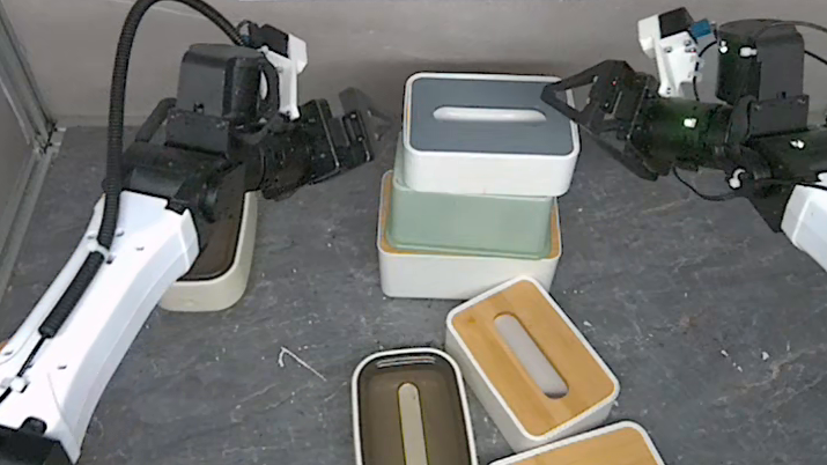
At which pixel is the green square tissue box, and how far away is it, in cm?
(458, 223), 104.9 cm
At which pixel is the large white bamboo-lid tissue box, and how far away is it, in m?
(422, 277), 0.995 m
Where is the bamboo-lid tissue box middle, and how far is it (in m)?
(512, 348), 0.975 m
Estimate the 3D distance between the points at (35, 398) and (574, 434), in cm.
57.2
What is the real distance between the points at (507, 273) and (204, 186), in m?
0.498
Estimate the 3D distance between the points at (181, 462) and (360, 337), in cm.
24.4
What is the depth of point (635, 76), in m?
0.746
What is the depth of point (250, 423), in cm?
94.2
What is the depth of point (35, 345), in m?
0.474
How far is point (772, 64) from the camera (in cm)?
65.3
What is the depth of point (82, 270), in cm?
51.5
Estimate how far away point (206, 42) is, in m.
0.703
